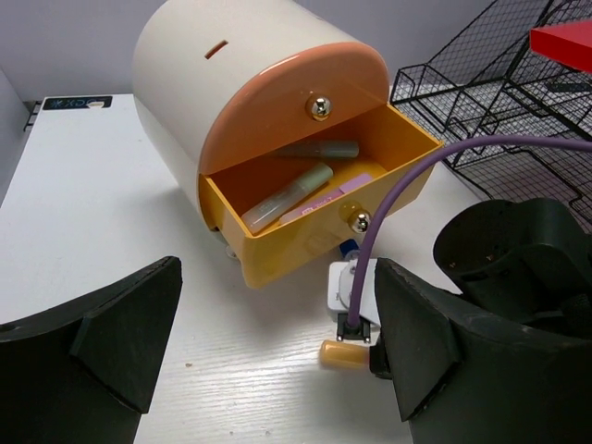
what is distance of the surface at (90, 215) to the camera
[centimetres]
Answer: 48.5
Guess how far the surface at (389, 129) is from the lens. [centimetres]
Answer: 39.6
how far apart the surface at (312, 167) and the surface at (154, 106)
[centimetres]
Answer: 17.3
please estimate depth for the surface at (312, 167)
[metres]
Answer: 0.401
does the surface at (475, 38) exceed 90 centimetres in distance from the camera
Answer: no
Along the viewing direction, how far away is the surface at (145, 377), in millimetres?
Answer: 114
